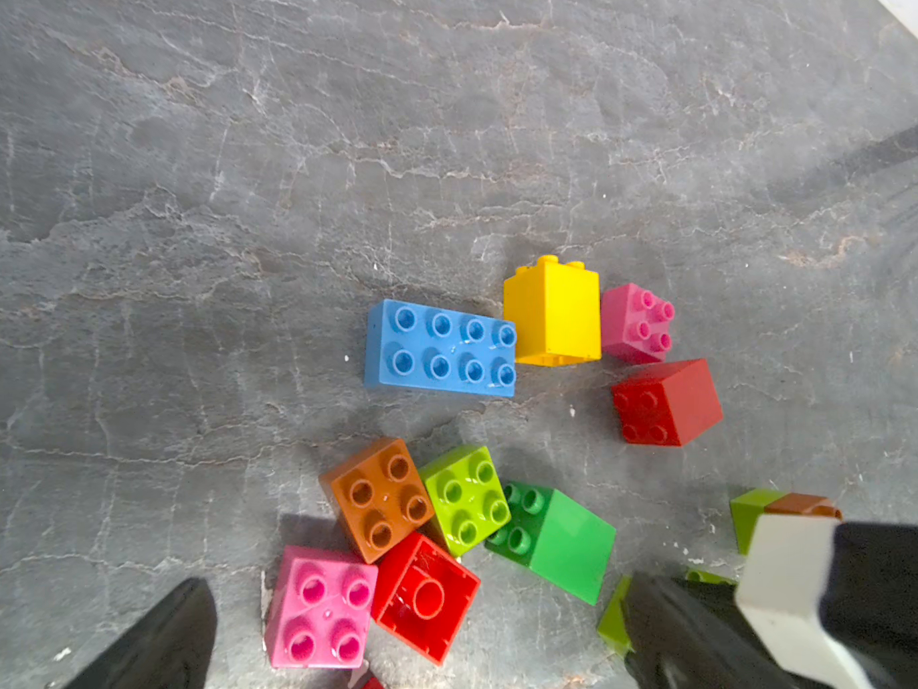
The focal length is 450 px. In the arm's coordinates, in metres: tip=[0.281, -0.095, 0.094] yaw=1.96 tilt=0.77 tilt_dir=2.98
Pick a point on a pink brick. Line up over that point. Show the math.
Pink brick: at (320, 608)
Going straight down, the gripper lands at: (312, 524)
Error right in the picture ≈ -0.001 m
Error up in the picture ≈ -0.022 m
Picture right, in the arm's axes = (cos(yaw), sin(yaw)) = (cos(1.96), sin(1.96)) = (-0.379, 0.925)
Picture up, in the arm's axes = (-sin(yaw), cos(yaw)) = (-0.925, -0.379)
Move = error right * picture right + error up * picture up = -0.001 * (-0.379, 0.925) + (-0.022) * (-0.925, -0.379) = (0.021, 0.007) m
New position = tip + move = (0.281, -0.095) + (0.021, 0.007) = (0.302, -0.088) m
Length of the move = sqrt(0.021^2 + 0.007^2) = 0.022 m
Lined up before moving (within 0.02 m)? 0.022 >= 0.02, so no
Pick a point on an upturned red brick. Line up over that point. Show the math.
Upturned red brick: at (424, 598)
Going straight down, the gripper lands at: (312, 524)
Error right in the picture ≈ 0.039 m
Error up in the picture ≈ -0.026 m
Picture right, in the arm's axes = (cos(yaw), sin(yaw)) = (cos(1.96), sin(1.96)) = (-0.379, 0.925)
Picture up, in the arm's axes = (-sin(yaw), cos(yaw)) = (-0.925, -0.379)
Move = error right * picture right + error up * picture up = 0.039 * (-0.379, 0.925) + (-0.026) * (-0.925, -0.379) = (0.009, 0.046) m
New position = tip + move = (0.281, -0.095) + (0.009, 0.046) = (0.290, -0.049) m
Length of the move = sqrt(0.009^2 + 0.046^2) = 0.047 m
Lined up before moving (within 0.02 m)? 0.047 >= 0.02, so no
